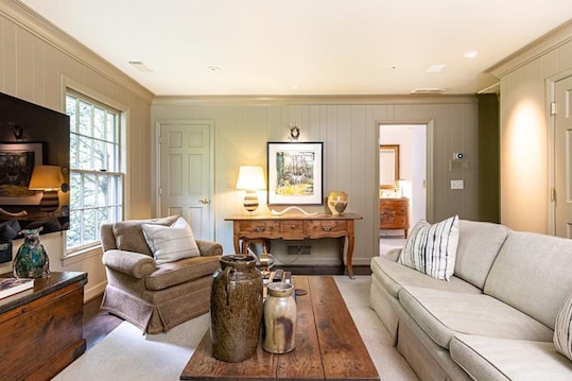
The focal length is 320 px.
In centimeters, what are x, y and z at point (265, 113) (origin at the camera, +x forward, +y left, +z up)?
(462, 29, 112)

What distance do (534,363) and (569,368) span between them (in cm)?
11

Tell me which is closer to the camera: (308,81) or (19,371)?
(19,371)

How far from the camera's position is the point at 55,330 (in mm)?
1974

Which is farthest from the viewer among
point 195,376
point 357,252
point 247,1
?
point 357,252

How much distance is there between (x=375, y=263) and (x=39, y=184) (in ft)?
9.04

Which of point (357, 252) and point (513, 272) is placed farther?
point (357, 252)

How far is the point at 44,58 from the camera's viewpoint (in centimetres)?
262

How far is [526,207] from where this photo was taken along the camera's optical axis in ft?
10.3

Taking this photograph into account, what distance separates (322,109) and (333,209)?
1.45m

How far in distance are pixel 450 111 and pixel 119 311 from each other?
468 cm

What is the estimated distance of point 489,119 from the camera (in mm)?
4551

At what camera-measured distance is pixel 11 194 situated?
2.12 meters

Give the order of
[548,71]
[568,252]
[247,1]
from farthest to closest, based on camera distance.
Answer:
[548,71]
[247,1]
[568,252]

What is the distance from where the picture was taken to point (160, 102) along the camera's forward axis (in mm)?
4628

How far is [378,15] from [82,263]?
3.40m

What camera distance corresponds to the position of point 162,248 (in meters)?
2.82

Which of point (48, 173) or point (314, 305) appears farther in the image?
point (48, 173)

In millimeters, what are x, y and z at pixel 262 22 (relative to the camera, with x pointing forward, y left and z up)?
(2475, 180, 1300)

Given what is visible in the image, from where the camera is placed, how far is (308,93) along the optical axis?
4.46m

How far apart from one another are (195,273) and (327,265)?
2336 mm

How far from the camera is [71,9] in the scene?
230 cm

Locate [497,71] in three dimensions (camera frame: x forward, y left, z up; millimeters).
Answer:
(3473, -2279, 1286)
